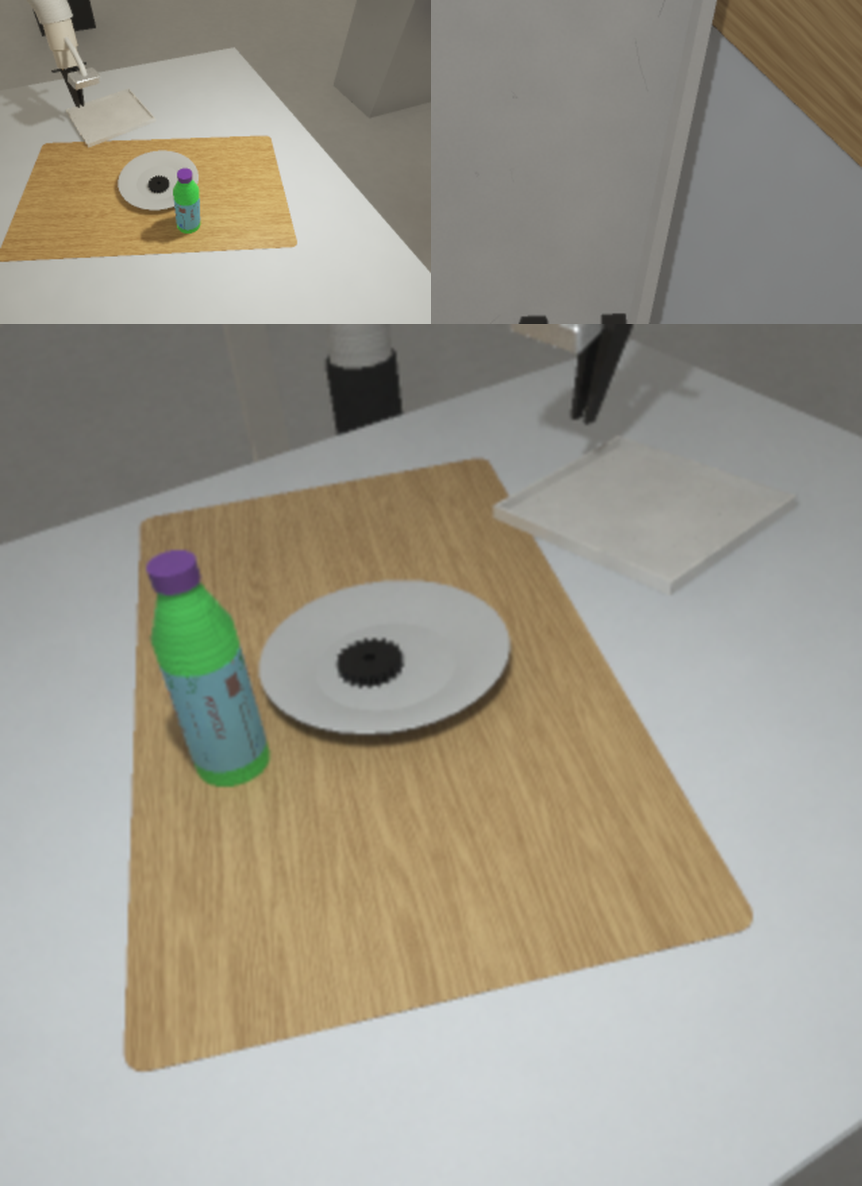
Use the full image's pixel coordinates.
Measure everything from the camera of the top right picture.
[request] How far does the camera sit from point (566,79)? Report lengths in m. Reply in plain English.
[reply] 0.165 m or so.
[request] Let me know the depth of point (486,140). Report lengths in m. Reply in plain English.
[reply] It's roughly 0.165 m from the lens.
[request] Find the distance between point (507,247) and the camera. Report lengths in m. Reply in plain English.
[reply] It's 0.173 m away.
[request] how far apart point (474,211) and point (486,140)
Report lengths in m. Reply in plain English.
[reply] Somewhere around 0.020 m.
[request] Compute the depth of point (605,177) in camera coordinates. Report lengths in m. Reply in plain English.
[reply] Depth: 0.173 m.
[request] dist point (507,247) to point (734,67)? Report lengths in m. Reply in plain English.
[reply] That's roughly 0.082 m.
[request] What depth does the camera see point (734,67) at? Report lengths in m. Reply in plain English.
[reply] The depth is 0.176 m.
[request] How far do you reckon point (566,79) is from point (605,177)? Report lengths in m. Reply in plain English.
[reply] Around 0.029 m.
